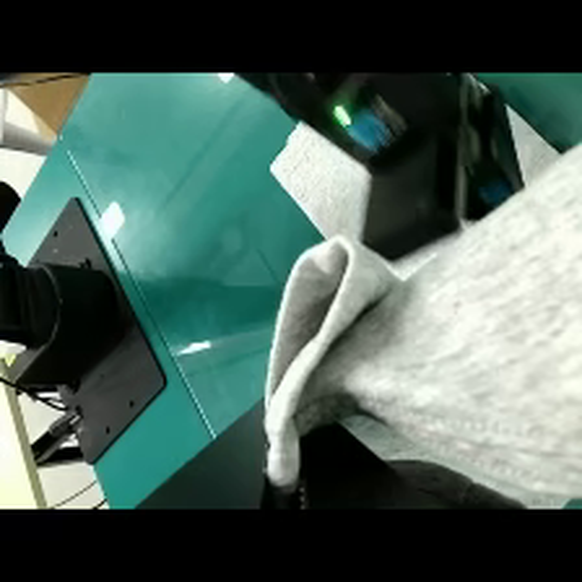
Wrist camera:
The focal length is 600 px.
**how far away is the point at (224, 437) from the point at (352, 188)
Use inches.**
around 15 inches

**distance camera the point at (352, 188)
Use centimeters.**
around 48 centimeters

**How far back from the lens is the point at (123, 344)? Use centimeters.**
around 66 centimeters

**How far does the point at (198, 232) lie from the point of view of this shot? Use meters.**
around 0.59 meters

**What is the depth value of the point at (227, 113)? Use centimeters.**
around 57 centimeters

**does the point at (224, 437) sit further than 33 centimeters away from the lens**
no

